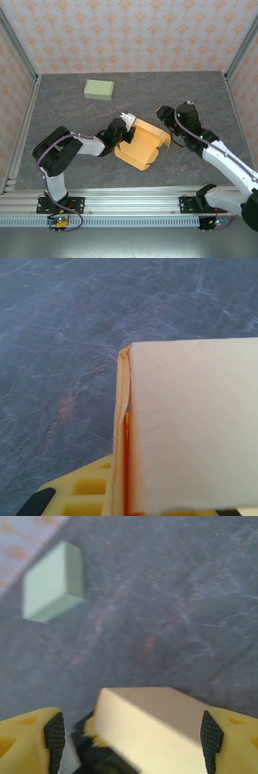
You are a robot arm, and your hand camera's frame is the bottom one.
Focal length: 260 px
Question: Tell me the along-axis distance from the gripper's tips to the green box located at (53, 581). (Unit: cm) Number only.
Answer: 38.1

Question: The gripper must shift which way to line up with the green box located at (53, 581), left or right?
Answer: left

